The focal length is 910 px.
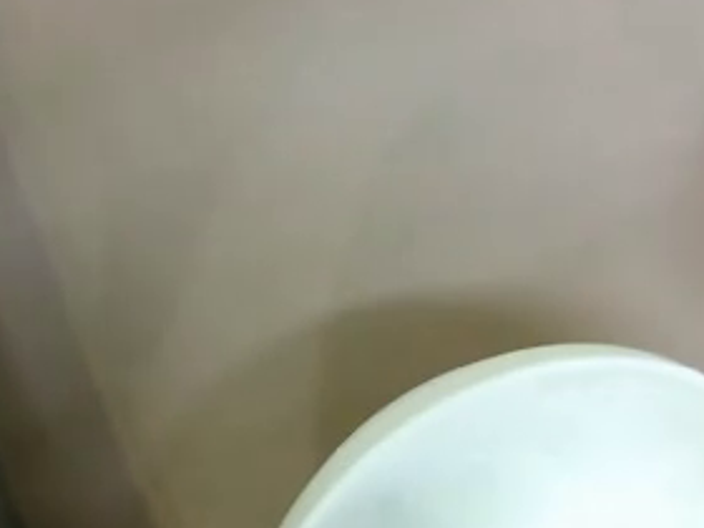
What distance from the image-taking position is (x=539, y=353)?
0.463ft

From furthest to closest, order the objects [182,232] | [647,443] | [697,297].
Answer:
[697,297], [182,232], [647,443]

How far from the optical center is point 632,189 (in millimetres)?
192

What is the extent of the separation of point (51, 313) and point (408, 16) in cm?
9.2

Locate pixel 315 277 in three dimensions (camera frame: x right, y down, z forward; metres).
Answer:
(-0.007, 0.003, 0.182)

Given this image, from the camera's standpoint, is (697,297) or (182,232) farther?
(697,297)

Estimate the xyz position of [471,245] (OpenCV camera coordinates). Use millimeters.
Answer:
(25, -4, 187)

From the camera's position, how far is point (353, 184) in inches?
7.11

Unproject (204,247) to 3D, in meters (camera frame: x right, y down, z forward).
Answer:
(-0.029, -0.003, 0.177)

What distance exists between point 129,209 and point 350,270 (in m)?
0.045

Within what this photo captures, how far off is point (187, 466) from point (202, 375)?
2.0cm

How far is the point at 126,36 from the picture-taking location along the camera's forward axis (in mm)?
168

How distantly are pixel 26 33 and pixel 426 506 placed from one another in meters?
0.115

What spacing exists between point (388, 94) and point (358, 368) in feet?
0.183

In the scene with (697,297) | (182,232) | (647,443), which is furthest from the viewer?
(697,297)

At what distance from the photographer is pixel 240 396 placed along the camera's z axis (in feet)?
0.600

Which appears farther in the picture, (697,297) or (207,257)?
(697,297)

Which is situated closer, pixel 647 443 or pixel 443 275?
pixel 647 443

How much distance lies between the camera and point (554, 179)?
188 millimetres

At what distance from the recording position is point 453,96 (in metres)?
0.182

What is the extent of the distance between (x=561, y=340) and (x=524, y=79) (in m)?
0.056

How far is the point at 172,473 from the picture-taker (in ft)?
0.600

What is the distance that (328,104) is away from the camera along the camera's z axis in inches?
6.98
